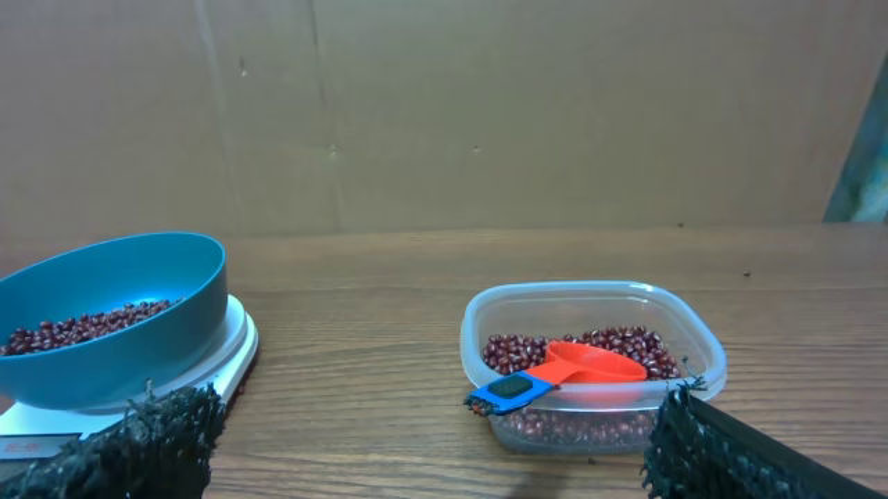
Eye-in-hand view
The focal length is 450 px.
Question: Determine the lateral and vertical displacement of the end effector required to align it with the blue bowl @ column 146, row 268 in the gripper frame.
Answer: 26.3 centimeters to the left and 11.0 centimeters down

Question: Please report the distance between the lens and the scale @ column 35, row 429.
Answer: 30.6 centimeters

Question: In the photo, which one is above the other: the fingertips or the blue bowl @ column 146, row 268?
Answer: The blue bowl @ column 146, row 268

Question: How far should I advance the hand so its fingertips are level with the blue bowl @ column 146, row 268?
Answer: 28.0 centimeters

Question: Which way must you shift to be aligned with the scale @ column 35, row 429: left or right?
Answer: Left

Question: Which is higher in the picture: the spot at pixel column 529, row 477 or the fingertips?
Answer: The fingertips

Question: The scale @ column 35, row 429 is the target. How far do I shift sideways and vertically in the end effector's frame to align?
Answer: 27.8 centimeters to the left and 16.9 centimeters down

